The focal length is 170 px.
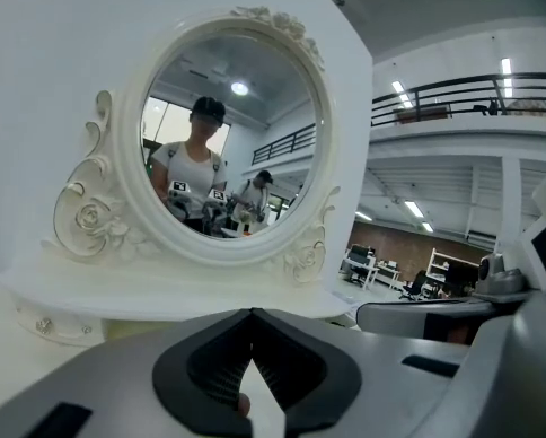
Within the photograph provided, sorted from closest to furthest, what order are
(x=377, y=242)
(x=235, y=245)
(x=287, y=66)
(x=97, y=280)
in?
(x=97, y=280) → (x=235, y=245) → (x=287, y=66) → (x=377, y=242)

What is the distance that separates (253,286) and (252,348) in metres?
0.325

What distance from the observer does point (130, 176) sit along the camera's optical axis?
0.755 feet

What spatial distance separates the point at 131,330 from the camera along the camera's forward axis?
213 millimetres

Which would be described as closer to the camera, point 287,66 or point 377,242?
point 287,66

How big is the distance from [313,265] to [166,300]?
1.318 ft

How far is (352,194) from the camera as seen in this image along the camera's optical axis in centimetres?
63.3

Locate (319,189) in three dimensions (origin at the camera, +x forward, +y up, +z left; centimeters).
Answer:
(46.3, 8.2, -12.9)

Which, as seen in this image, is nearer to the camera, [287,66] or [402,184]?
[287,66]

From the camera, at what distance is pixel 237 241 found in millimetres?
381

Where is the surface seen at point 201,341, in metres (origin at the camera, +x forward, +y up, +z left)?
(0.061, -0.055, 0.030)

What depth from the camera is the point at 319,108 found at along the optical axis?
18.54 inches

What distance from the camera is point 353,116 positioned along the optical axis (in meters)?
0.578

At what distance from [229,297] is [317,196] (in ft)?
1.092

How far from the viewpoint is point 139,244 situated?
26.1cm

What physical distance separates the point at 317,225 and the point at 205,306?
351mm

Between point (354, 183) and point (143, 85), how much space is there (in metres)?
0.695

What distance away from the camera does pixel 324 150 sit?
1.559 ft

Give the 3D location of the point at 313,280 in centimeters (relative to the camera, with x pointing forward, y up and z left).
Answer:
(51.4, -19.0, -12.7)

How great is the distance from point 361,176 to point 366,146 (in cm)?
13.8

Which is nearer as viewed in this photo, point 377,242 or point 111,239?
point 111,239

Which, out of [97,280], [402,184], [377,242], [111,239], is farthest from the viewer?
[377,242]

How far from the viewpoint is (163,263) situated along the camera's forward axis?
0.947ft
